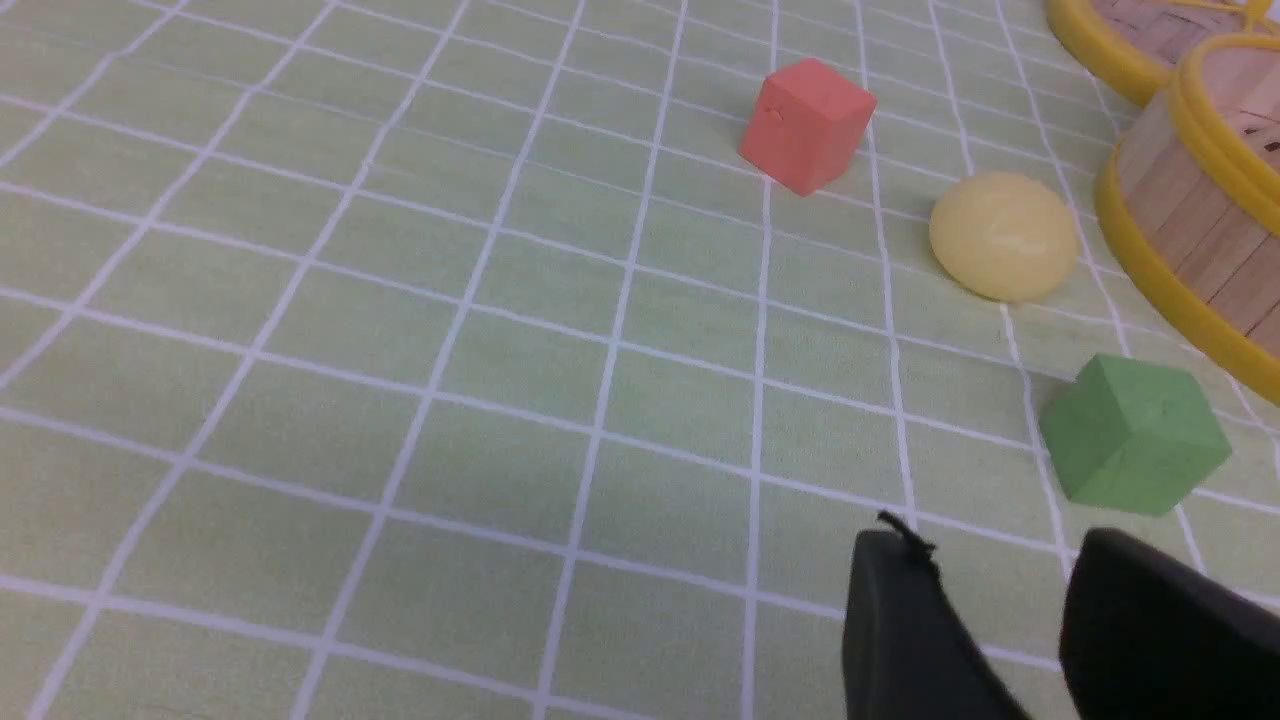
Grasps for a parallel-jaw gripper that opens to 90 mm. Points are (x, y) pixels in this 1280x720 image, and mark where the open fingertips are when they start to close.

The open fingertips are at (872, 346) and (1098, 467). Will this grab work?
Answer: No

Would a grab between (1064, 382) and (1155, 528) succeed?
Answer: Yes

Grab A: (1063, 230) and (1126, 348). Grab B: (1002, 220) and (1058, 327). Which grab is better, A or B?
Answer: B

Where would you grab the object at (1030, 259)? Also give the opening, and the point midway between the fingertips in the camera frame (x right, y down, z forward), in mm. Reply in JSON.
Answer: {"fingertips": [[903, 191], [1065, 336]], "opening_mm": 88, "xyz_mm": [130, -43, 352]}

